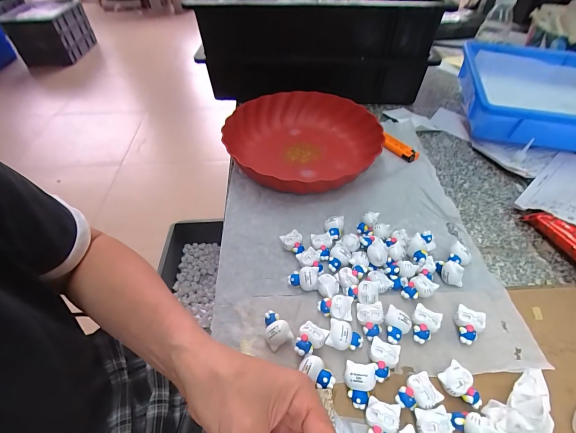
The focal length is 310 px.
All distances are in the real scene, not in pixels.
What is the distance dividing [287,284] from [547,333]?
0.27 m

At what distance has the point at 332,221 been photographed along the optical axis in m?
0.39

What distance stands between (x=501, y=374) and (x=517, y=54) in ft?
2.05

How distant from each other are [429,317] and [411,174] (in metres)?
0.25

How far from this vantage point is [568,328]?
306 millimetres

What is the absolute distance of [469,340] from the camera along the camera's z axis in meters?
0.29

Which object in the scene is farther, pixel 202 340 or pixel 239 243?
pixel 239 243

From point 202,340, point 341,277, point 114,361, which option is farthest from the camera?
point 114,361

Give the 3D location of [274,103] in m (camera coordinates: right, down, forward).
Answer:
(-0.024, -0.200, 0.557)

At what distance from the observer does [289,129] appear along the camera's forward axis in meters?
0.57

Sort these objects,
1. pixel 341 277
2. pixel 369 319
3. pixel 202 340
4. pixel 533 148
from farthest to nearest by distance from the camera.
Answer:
pixel 533 148, pixel 341 277, pixel 369 319, pixel 202 340

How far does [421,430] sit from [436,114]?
55.5 centimetres

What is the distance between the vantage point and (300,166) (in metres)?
0.50

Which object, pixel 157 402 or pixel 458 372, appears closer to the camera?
pixel 458 372

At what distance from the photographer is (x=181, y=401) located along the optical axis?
437mm

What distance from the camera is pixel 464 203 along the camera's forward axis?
1.445ft

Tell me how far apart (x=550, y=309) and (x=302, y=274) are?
0.26m

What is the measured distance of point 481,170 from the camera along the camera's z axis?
49.3cm

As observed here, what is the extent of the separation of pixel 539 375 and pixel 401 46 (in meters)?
0.53

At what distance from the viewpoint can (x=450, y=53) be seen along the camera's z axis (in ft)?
2.78

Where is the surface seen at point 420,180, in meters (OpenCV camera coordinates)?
(0.199, -0.053, 0.463)

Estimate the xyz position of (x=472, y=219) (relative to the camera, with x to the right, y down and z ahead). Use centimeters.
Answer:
(25.0, 0.5, 41.8)

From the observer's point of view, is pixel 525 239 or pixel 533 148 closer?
pixel 525 239
